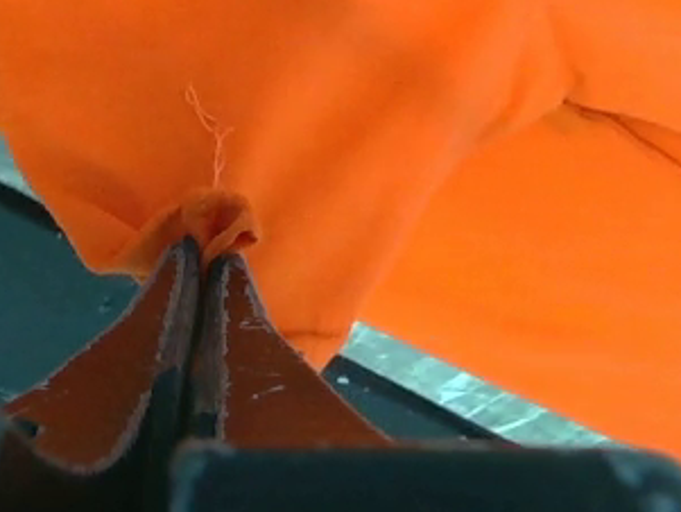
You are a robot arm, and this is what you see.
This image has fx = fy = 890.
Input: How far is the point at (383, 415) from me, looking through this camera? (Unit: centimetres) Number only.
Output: 38.6
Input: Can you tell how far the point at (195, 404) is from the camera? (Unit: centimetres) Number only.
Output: 8.5
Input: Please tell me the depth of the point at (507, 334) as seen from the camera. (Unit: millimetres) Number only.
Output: 375
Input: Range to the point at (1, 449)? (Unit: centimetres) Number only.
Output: 3.8
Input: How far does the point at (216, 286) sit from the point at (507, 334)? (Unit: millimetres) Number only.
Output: 267
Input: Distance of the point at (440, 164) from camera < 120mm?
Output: Nope
